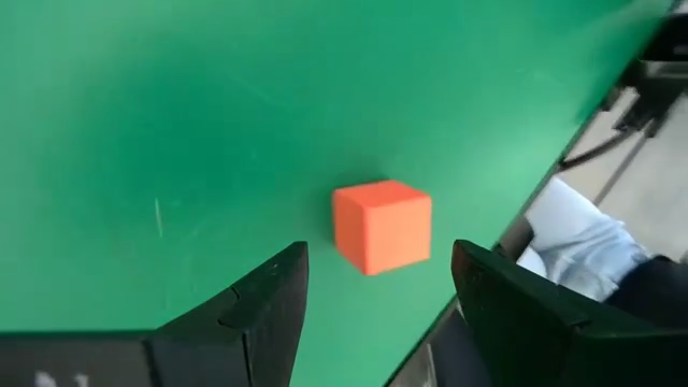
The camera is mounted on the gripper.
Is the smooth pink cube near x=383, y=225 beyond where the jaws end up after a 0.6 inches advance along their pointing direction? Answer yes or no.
yes
